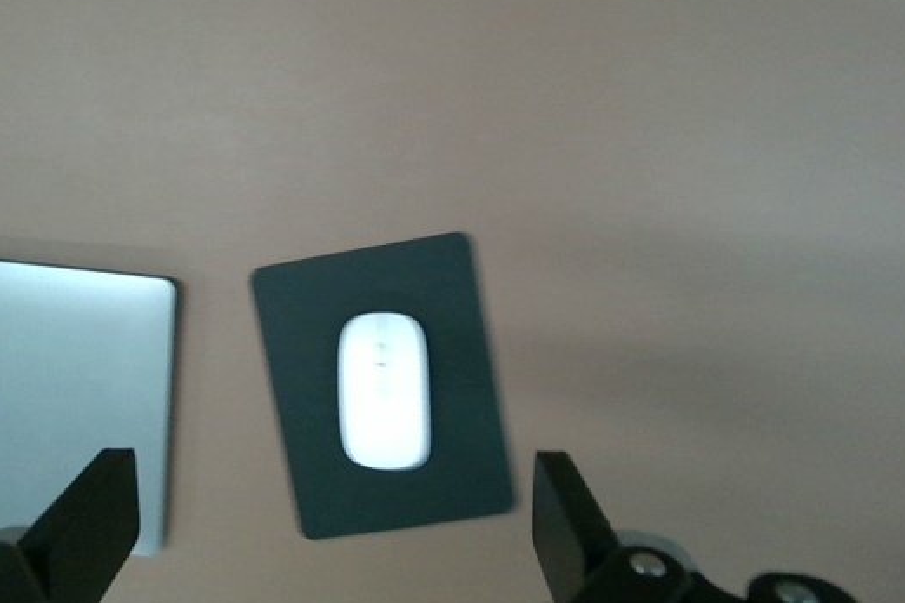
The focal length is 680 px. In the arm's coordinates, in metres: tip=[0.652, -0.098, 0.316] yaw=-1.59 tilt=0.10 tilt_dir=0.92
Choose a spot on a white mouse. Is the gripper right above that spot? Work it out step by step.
White mouse: pixel (381, 346)
Going straight down, the gripper lands at: (398, 303)
Gap right in the image: about -0.011 m
Gap up in the image: about -0.025 m
Image right, in the arm's axes = (cos(yaw), sin(yaw)) = (cos(-1.59), sin(-1.59)) = (-0.019, -1.000)
Image up, in the arm's axes = (-sin(yaw), cos(yaw)) = (1.000, -0.019)
Move = gap right * image right + gap up * image up = -0.011 * (-0.019, -1.000) + (-0.025) * (1.000, -0.019) = (-0.025, 0.011) m
New position = tip + move = (0.652, -0.098) + (-0.025, 0.011) = (0.627, -0.087) m
Distance to move = sqrt((-0.025)^2 + 0.011^2) = 0.027 m
Lined up (within 0.02 m)? 0.027 >= 0.02, so no
